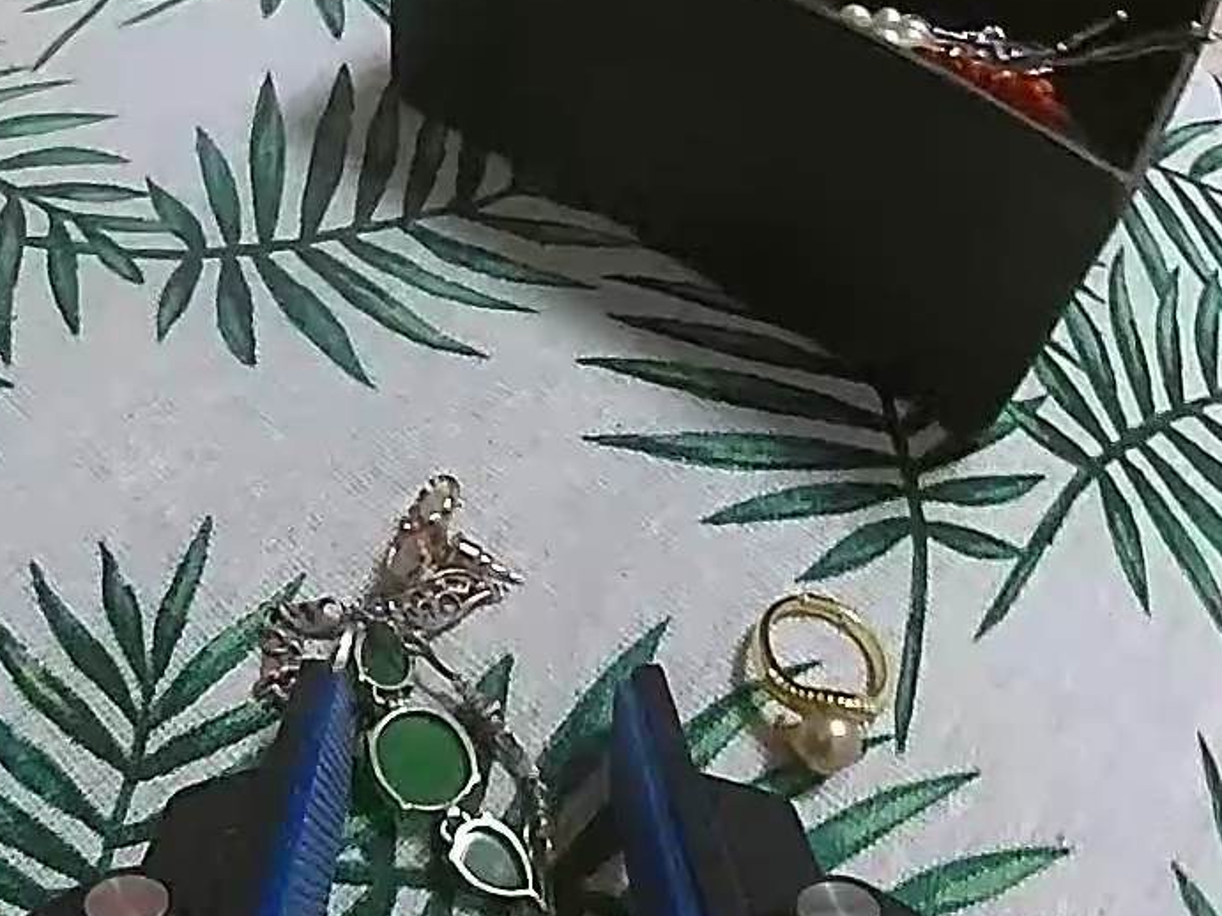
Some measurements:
**Question:** Which one is less deep in the scene, the black box or the pendant? Reply in plain English.
**Answer:** The pendant is in front.

**Question:** What's the actual width across the pendant? Reply in plain English.
**Answer:** Around 0.5 inches, I'd say.

**Question:** Straight-line distance, the black box seen at column 736, row 160 to the pendant seen at column 427, row 717? Reply in plain English.
**Answer:** ~3.7 inches

